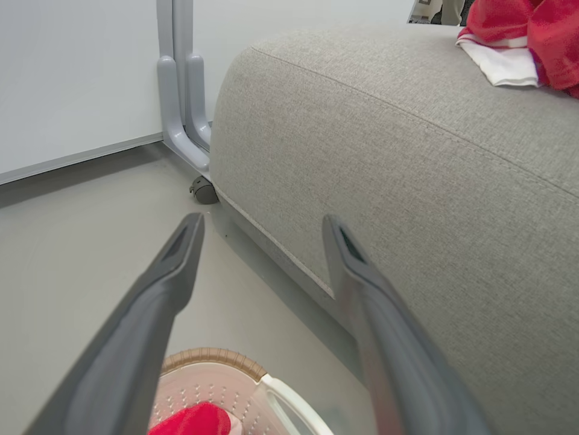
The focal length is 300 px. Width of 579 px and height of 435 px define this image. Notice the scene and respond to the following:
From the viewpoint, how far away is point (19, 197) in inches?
19.85

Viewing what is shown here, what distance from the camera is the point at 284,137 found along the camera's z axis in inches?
12.93

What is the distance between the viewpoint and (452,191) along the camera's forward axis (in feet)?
0.798

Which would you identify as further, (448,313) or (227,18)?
(227,18)

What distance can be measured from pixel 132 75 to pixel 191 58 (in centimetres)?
12.7

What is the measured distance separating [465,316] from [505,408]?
0.295 feet

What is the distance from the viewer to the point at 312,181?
0.319 meters

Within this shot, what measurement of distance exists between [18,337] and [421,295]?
48.3cm

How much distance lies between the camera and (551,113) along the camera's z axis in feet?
0.845

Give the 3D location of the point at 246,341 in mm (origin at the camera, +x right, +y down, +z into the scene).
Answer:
(-61, 174, 416)

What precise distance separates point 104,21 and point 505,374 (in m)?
0.677

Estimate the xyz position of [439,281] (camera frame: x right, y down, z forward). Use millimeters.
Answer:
(125, 53, 264)

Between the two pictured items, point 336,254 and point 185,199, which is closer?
point 336,254

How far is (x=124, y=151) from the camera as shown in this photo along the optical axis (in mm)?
677

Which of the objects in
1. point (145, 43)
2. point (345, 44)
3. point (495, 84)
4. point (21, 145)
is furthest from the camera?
point (145, 43)

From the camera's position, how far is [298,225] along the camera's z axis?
35.6 centimetres

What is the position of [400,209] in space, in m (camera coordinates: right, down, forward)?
(0.095, -0.007, 0.268)

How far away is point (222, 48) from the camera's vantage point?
62.7 cm

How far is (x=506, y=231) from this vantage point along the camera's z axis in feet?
0.746

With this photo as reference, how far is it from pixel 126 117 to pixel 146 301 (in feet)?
1.987

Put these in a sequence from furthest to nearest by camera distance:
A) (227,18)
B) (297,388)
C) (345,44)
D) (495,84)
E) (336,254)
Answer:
(227,18)
(297,388)
(345,44)
(495,84)
(336,254)

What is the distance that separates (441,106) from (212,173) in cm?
32.6
